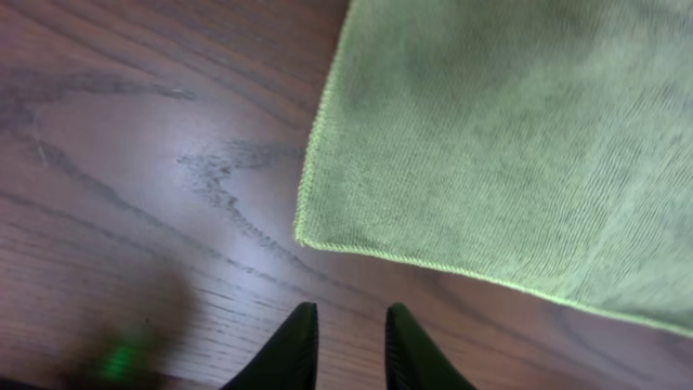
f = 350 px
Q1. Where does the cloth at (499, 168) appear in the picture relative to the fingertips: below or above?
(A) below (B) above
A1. (B)

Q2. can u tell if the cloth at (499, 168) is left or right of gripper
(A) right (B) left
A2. (A)

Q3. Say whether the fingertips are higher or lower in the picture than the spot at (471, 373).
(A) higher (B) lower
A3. (A)

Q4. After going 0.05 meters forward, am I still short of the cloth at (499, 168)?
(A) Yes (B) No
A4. (A)

